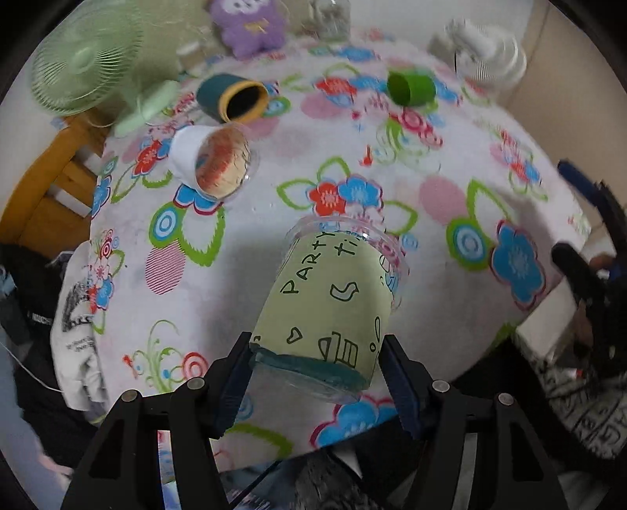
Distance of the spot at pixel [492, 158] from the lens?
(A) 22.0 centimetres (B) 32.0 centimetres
A
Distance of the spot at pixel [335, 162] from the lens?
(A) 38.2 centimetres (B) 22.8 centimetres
B
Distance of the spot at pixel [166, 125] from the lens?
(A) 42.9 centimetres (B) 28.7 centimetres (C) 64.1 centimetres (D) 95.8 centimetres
B
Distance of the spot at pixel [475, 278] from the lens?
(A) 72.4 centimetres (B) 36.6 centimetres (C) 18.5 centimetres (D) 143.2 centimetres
C
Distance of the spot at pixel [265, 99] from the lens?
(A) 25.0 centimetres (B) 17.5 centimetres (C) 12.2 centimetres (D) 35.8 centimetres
A
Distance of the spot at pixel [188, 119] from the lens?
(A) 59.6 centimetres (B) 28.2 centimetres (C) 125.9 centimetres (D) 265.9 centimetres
B
